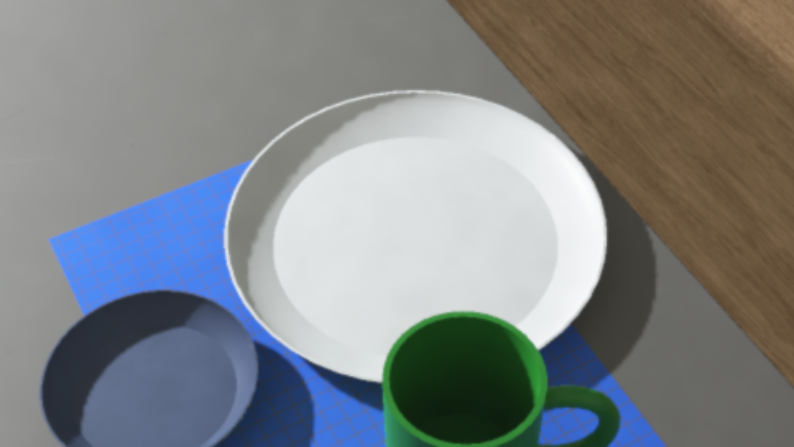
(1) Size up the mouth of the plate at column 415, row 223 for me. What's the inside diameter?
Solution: 0.209 meters
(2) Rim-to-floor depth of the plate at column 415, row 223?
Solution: 0.015 meters
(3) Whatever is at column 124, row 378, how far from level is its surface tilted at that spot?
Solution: 0°
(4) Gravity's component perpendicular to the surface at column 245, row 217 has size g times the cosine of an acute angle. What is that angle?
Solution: 32°
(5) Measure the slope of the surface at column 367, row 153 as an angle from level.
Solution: 1°
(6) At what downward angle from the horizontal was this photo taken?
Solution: 50°
